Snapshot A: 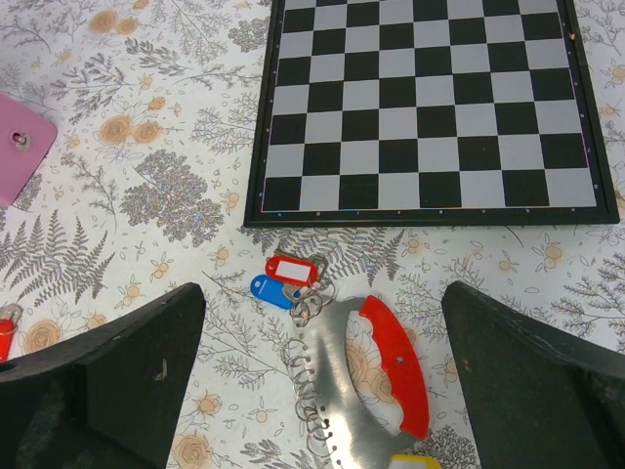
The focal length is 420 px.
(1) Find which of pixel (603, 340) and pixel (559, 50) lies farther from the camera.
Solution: pixel (559, 50)
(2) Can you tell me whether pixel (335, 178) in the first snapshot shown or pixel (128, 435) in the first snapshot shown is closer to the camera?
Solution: pixel (128, 435) in the first snapshot shown
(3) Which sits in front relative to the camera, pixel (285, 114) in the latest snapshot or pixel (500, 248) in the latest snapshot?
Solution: pixel (500, 248) in the latest snapshot
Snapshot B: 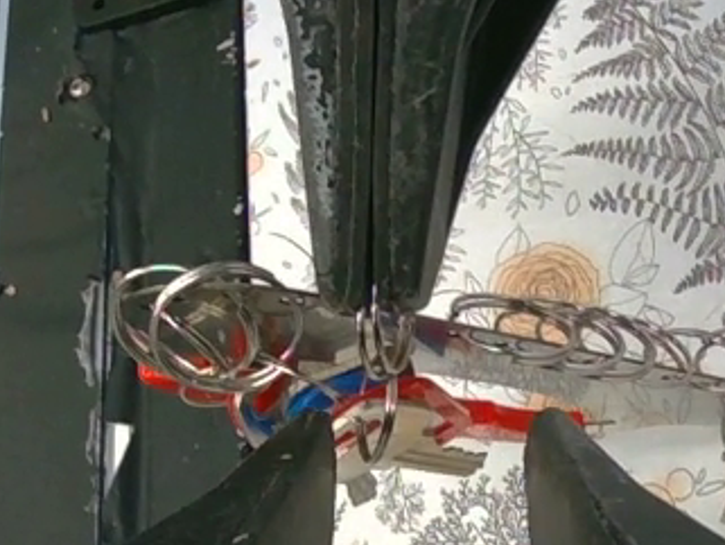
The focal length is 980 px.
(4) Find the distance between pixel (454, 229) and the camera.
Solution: 36.2 cm
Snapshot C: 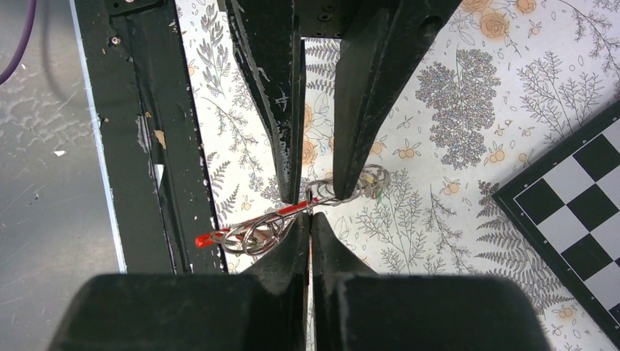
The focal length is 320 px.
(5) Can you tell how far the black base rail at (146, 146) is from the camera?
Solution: 37.6 cm
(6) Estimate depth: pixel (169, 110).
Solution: 37.5 cm
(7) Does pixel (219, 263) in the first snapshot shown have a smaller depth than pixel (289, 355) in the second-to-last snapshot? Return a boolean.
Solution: false
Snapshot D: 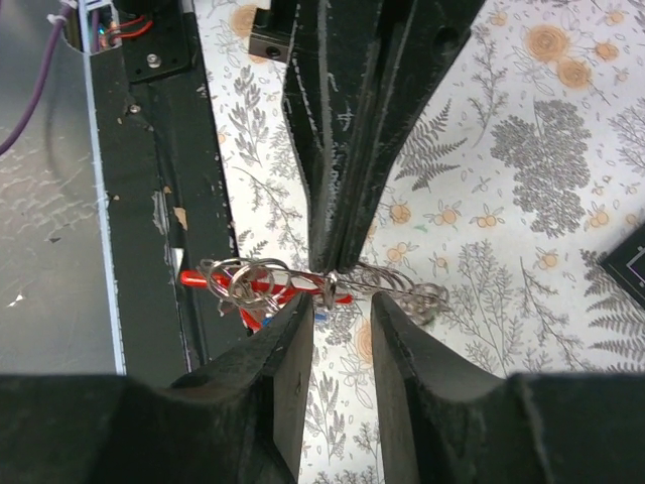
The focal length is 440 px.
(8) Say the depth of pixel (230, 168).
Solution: 43.4 cm
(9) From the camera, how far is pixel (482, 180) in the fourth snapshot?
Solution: 39.2 cm
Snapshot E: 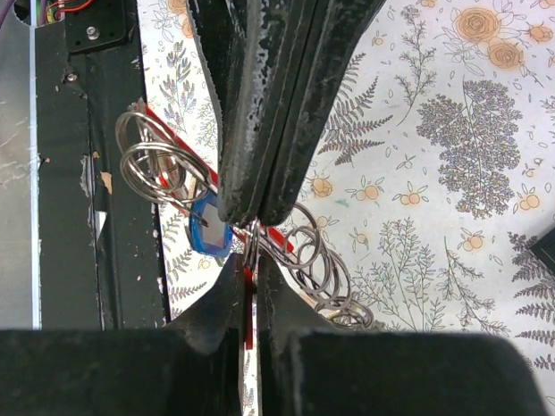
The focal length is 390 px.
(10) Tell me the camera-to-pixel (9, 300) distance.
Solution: 35.0 cm
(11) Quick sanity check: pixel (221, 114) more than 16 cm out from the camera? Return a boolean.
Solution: false
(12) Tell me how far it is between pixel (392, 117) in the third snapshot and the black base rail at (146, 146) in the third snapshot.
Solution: 28.9 cm
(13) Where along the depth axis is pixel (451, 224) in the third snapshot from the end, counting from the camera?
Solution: 34.6 cm
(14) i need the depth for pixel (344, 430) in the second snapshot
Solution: 16.6 cm
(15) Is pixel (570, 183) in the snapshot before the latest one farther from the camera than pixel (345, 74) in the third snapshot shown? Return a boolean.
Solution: true
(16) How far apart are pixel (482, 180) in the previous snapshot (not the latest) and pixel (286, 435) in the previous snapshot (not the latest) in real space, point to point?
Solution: 35.3 cm
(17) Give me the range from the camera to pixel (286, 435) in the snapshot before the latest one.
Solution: 8.9 cm
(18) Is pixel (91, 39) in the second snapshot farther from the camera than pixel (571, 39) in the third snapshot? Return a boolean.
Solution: true
